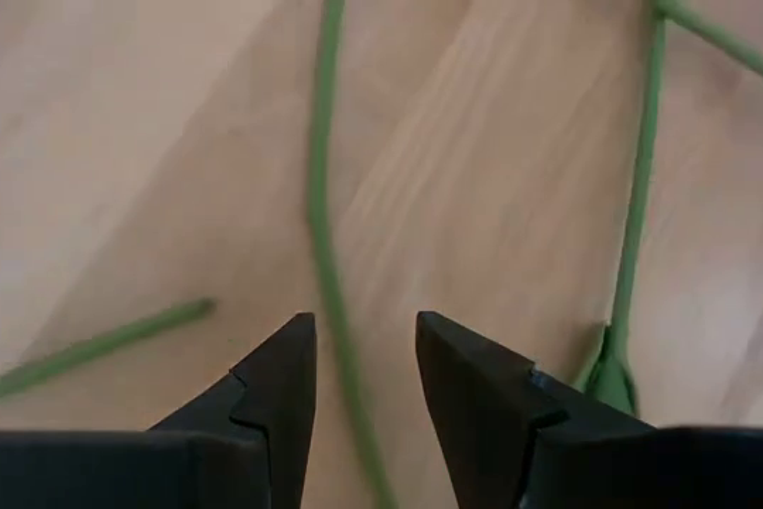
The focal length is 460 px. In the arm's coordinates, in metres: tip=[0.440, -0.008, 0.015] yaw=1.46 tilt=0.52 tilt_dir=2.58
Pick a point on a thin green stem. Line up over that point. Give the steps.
Thin green stem: pixel (321, 241)
Where the gripper would land: (345, 336)
Gap right in the picture ≈ -0.007 m
Gap up in the picture ≈ 0.026 m
Picture right, in the arm's axes = (cos(yaw), sin(yaw)) = (cos(1.46), sin(1.46)) = (0.111, 0.994)
Picture up, in the arm's axes = (-sin(yaw), cos(yaw)) = (-0.994, 0.111)
Move = gap right * picture right + gap up * picture up = -0.007 * (0.111, 0.994) + 0.026 * (-0.994, 0.111) = (-0.027, -0.004) m
Goal = tip + move = (0.440, -0.008) + (-0.027, -0.004) = (0.413, -0.012) m
Length of the move = sqrt((-0.027)^2 + (-0.004)^2) = 0.027 m
Lined up already (within 0.02 m)? 0.027 >= 0.02, so no
